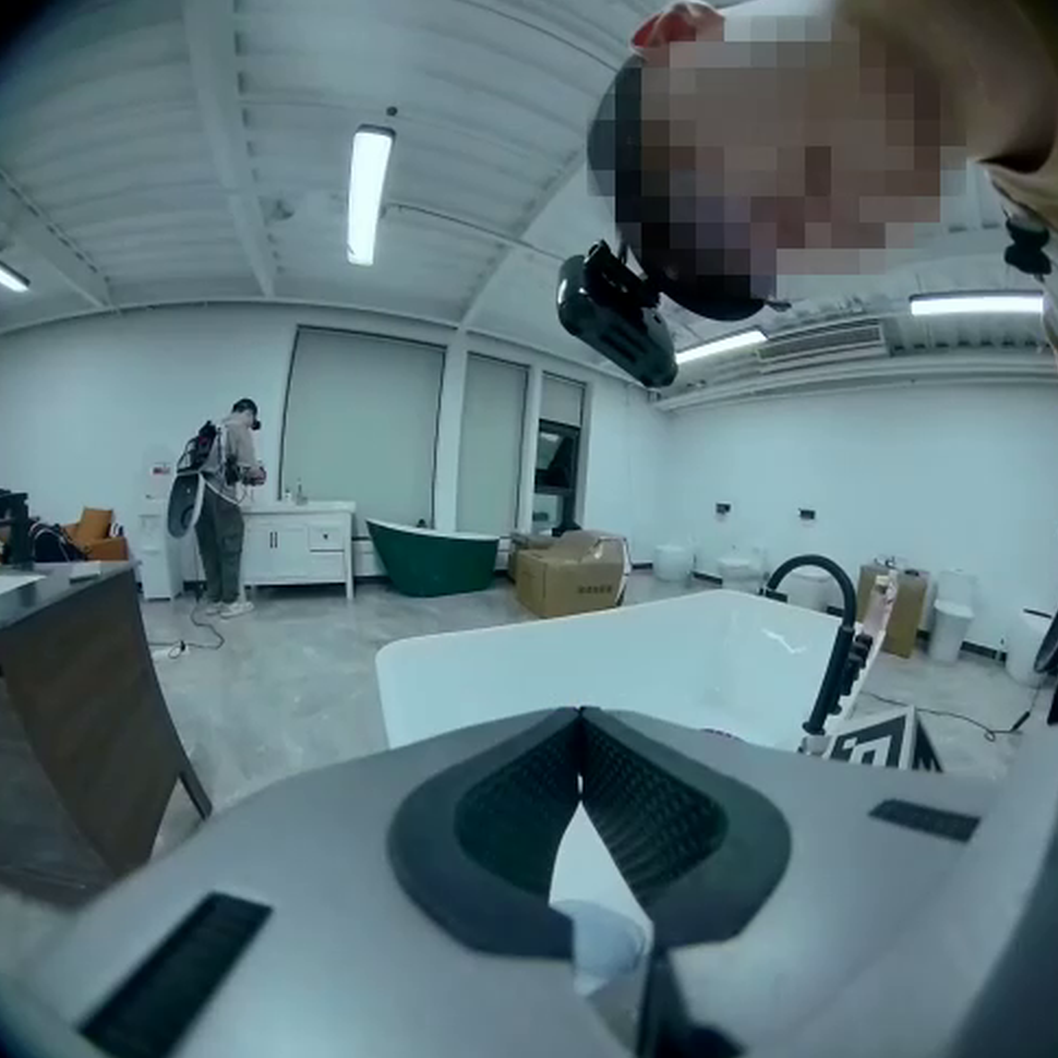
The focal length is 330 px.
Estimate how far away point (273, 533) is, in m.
2.107
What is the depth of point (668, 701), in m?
1.221
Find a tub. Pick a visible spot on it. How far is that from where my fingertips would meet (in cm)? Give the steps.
Where the fingertips would meet: pixel (593, 701), depth: about 11.0 cm
Tub: pixel (426, 563), depth: about 268.8 cm
Ahead = object depth - fingertip depth = 268.8 - 11.0 = 257.8 cm
Right of the fingertips: about -124.7 cm
Down from the fingertips: about 6.6 cm
Straight-line distance = sqrt(ahead^2 + right^2 + down^2) = sqrt(257.8^2 + (-124.7)^2 + 6.6^2) = 286.5 cm
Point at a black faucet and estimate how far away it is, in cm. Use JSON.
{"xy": [830, 694], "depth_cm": 48.1}
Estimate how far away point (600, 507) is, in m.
4.331
